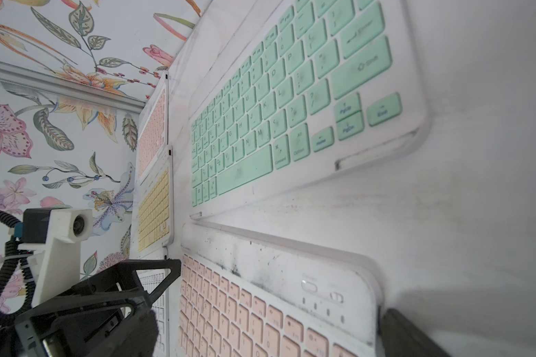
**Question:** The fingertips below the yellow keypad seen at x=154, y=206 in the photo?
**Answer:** yes

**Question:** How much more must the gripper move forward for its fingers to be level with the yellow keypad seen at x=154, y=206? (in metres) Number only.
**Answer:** 0.299

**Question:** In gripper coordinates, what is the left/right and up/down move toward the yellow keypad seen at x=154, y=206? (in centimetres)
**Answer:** 20.7 to the left and 11.8 down

